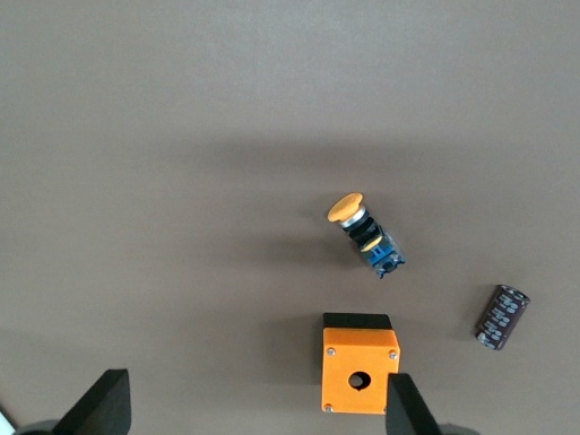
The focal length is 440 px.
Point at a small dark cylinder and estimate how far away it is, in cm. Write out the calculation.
Position in the image: (502, 316)
Edge pixels: (483, 345), (516, 288)
Apparent span = √((516 − 483)² + (345 − 288)²) = 66 px
Physical span ≈ 6.7 cm
Depth = focal length × physical span / apparent span = 440 × 6.7 / 66 = 44.7 cm
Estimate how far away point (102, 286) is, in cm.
47.3
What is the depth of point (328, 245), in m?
0.445
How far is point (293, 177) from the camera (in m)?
0.425
